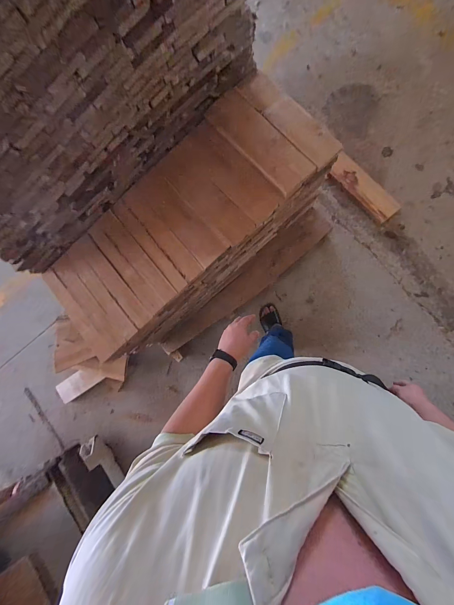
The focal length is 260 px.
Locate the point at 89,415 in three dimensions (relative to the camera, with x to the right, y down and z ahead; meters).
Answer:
(-0.878, 0.722, 1.668)

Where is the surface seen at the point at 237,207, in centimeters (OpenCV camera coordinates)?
(4.0, -35.3, 96.7)

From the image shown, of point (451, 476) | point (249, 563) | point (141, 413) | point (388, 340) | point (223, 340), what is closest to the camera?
point (249, 563)

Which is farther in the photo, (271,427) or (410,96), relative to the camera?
(410,96)

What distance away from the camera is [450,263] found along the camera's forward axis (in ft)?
4.412

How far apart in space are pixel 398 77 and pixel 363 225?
2.813ft

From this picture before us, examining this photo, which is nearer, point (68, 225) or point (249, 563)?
point (249, 563)

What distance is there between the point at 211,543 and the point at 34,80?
93.9 centimetres

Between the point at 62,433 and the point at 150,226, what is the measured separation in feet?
5.002

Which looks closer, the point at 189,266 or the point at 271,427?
the point at 271,427

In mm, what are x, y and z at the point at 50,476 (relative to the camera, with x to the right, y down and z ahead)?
(-518, 512, 767)

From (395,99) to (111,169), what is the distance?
1.509 metres

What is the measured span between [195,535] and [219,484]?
0.043 metres

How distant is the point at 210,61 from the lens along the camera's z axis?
874 mm

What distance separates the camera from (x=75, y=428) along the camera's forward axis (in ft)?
5.508

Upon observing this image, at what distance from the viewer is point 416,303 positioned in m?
1.379

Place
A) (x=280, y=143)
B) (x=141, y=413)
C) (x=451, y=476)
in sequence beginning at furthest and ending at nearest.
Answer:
1. (x=141, y=413)
2. (x=280, y=143)
3. (x=451, y=476)

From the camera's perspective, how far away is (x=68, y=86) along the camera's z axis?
0.682 metres

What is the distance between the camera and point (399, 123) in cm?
141.8

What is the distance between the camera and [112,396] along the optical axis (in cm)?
163.3

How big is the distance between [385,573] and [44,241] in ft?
4.036

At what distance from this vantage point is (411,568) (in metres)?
0.169

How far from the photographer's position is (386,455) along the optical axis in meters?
0.256
